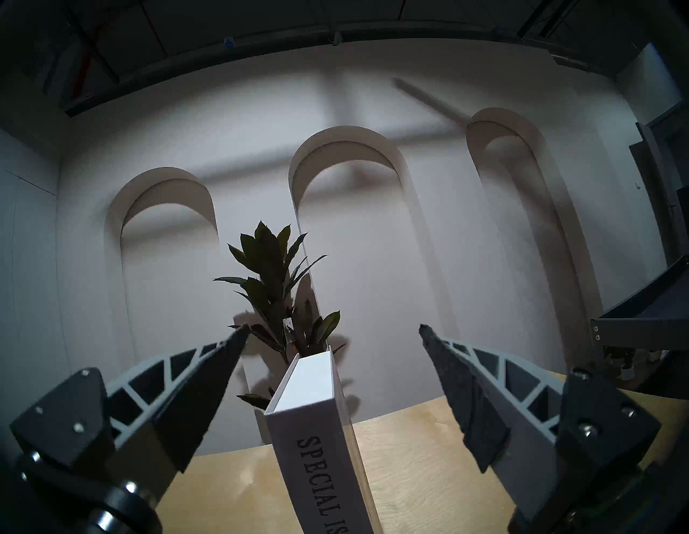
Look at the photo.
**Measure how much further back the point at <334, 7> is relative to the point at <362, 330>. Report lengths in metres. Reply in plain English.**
Something like 1.24 m.

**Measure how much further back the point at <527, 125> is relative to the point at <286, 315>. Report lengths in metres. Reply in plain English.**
Something like 0.42 m.

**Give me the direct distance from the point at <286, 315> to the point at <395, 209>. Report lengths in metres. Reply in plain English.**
Just about 1.06 m.

